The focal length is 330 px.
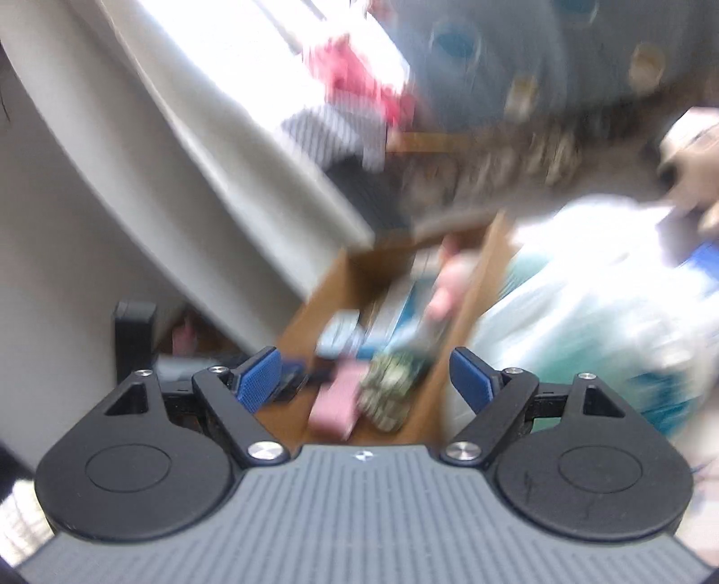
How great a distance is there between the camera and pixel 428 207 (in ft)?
5.719

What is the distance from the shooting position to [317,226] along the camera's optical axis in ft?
3.314

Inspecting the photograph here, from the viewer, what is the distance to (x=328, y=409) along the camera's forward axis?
447 mm

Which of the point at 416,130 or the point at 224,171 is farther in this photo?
the point at 416,130

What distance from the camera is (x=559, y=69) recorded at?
973mm

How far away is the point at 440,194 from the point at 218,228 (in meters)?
1.184

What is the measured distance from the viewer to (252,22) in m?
1.531

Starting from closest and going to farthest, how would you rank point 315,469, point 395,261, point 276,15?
point 315,469 → point 395,261 → point 276,15

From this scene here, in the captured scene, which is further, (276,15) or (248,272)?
(276,15)

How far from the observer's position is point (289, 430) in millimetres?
468

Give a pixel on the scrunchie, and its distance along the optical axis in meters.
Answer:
(389,391), 0.415 meters

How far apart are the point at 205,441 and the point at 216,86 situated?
3.130ft

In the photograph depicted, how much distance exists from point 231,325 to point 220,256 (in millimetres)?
208

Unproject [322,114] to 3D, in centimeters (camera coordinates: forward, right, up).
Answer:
(107.5, -16.1, 57.5)

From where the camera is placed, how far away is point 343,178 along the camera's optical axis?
120.0cm

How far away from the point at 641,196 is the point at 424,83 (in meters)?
1.097

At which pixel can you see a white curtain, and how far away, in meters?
[202,148], 0.748 meters

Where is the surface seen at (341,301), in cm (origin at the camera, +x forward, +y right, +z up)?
(56.1, -4.4, -4.1)

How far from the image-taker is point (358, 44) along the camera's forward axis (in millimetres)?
1394
